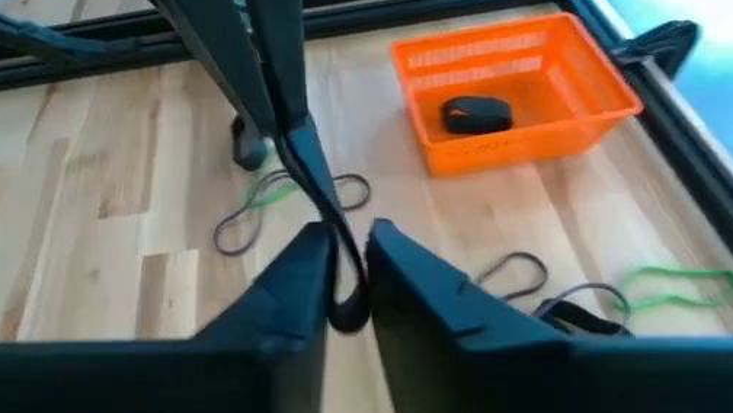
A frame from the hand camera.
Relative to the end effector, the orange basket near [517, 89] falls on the right.
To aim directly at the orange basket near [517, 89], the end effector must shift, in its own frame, down.
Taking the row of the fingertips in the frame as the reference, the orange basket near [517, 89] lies above it.
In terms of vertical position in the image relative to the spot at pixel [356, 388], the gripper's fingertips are further up.
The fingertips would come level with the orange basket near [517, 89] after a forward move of 31.0 centimeters.
